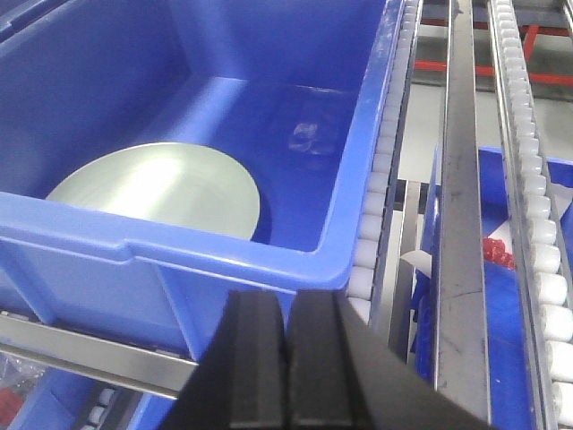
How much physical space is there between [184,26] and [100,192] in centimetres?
30.0

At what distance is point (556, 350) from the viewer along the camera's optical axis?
37.3 centimetres

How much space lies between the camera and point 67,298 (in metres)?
0.34

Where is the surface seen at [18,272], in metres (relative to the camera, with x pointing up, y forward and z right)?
(-0.053, 0.326, -0.198)

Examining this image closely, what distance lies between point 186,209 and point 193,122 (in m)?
0.19

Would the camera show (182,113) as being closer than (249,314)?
No

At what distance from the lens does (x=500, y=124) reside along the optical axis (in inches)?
24.14

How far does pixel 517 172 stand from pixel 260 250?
1.409 ft

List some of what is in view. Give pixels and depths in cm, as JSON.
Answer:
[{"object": "green plate", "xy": [162, 190], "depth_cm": 49.5}, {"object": "blue bin", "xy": [205, 250], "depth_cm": 23.0}]

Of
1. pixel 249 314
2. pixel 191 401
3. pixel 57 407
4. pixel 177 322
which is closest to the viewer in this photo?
pixel 191 401

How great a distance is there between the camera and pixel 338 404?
0.244 ft

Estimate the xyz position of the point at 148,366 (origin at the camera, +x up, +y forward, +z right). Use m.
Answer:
(-0.136, 0.363, -0.114)

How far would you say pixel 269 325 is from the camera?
9.6 centimetres

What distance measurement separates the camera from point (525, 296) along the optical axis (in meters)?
0.43

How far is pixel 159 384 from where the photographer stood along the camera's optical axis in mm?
372

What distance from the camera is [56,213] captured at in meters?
0.26

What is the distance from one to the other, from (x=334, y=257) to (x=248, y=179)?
10.54 inches
